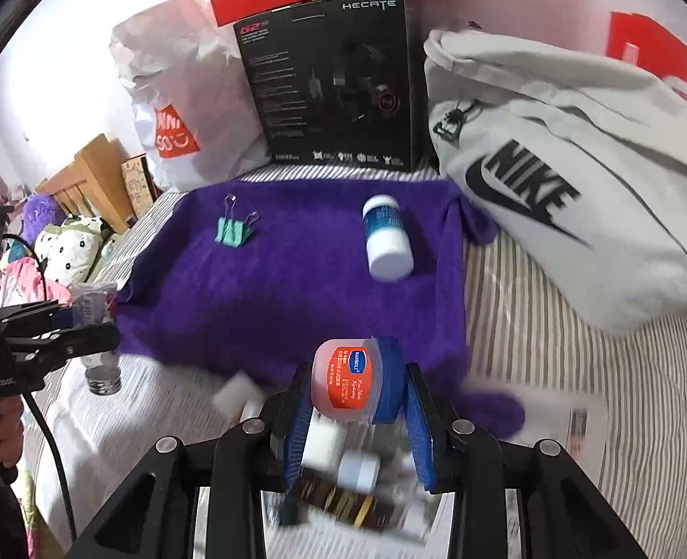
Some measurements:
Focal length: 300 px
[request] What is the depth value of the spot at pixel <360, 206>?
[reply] I'd estimate 0.298 meters.
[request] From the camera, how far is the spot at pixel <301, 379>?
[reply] Somewhere near 0.100 meters.
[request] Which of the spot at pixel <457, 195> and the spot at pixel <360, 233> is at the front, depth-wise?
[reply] The closer one is the spot at pixel <457, 195>.
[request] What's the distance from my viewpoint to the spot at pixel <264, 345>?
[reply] Approximately 0.225 meters.
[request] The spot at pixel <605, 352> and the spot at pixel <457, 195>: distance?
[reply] I'd say 0.196 meters.
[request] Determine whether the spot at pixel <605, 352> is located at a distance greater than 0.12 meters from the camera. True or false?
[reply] True
